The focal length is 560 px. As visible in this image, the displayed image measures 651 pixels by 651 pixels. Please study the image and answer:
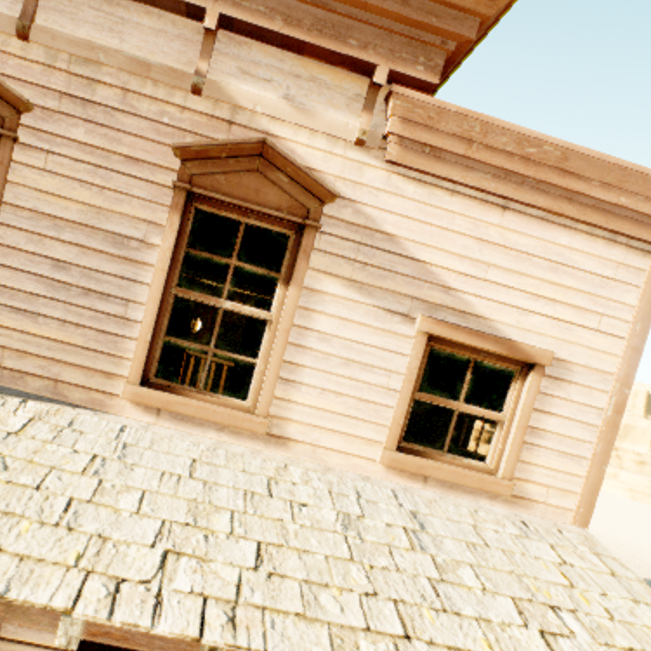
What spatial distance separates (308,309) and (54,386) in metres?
2.25

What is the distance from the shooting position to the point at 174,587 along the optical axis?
263 centimetres

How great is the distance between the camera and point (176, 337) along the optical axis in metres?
4.89

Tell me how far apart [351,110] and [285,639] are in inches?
164

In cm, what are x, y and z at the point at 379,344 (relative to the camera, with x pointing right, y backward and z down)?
(44, -501, 21)

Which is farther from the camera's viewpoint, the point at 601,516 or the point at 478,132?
the point at 601,516

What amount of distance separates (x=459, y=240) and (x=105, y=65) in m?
3.27

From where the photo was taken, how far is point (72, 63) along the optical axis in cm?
458

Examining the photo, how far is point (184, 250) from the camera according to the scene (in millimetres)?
4768

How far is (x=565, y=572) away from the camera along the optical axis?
4.29 m

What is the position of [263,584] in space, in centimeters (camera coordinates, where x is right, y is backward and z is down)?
(-35, -290, 145)

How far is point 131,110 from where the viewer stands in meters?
4.66

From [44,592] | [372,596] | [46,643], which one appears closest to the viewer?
[44,592]

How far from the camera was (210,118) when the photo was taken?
4.80 metres

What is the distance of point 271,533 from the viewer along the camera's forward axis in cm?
345

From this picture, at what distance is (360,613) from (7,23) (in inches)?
198

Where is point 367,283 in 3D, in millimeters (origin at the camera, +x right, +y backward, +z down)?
(324, -5012, -317)

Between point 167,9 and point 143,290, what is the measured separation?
2.22 m

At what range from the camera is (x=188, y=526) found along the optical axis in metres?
3.21

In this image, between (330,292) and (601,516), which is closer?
(330,292)

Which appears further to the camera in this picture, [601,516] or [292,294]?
[601,516]

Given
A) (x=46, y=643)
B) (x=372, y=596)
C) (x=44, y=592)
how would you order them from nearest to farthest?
(x=44, y=592) → (x=372, y=596) → (x=46, y=643)

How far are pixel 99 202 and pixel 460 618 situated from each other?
406 cm
